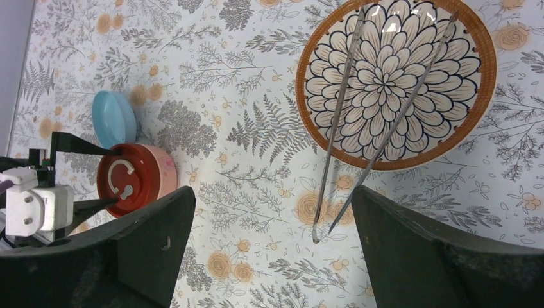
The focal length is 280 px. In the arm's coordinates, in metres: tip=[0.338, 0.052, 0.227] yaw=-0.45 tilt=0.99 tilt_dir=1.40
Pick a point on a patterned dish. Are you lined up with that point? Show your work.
Patterned dish: pixel (405, 22)
Spot straight below the gripper: (342, 181)
Gap right in the picture ≈ 0.078 m
Gap up in the picture ≈ 0.183 m
Picture right, in the arm's axes = (cos(yaw), sin(yaw)) = (cos(-0.45), sin(-0.45)) = (0.900, -0.435)
Picture up, in the arm's axes = (-sin(yaw), cos(yaw)) = (0.435, 0.900)
Move = gap right · picture right + gap up · picture up = 0.078 · (0.900, -0.435) + 0.183 · (0.435, 0.900) = (0.150, 0.131) m
New position = tip + move = (0.338, 0.052) + (0.150, 0.131) = (0.488, 0.183) m
Length of the move = √(0.150² + 0.131²) = 0.199 m
Lined up (within 0.02 m)? 0.199 ≥ 0.02, so no
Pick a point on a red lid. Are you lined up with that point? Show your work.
Red lid: pixel (129, 173)
Spot straight below the gripper: (342, 181)
Gap right in the picture ≈ -0.303 m
Gap up in the picture ≈ 0.010 m
Picture right, in the arm's axes = (cos(yaw), sin(yaw)) = (cos(-0.45), sin(-0.45)) = (0.900, -0.435)
Picture up, in the arm's axes = (-sin(yaw), cos(yaw)) = (0.435, 0.900)
Move = gap right · picture right + gap up · picture up = -0.303 · (0.900, -0.435) + 0.010 · (0.435, 0.900) = (-0.268, 0.141) m
New position = tip + move = (0.338, 0.052) + (-0.268, 0.141) = (0.070, 0.193) m
Length of the move = √((-0.268)² + 0.141²) = 0.303 m
Lined up (within 0.02 m)? 0.303 ≥ 0.02, so no
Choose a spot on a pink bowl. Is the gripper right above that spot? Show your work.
Pink bowl: pixel (165, 163)
Spot straight below the gripper: (342, 181)
Gap right in the picture ≈ -0.264 m
Gap up in the picture ≈ 0.027 m
Picture right, in the arm's axes = (cos(yaw), sin(yaw)) = (cos(-0.45), sin(-0.45)) = (0.900, -0.435)
Picture up, in the arm's axes = (-sin(yaw), cos(yaw)) = (0.435, 0.900)
Move = gap right · picture right + gap up · picture up = -0.264 · (0.900, -0.435) + 0.027 · (0.435, 0.900) = (-0.226, 0.139) m
New position = tip + move = (0.338, 0.052) + (-0.226, 0.139) = (0.112, 0.191) m
Length of the move = √((-0.226)² + 0.139²) = 0.265 m
Lined up (within 0.02 m)? 0.265 ≥ 0.02, so no
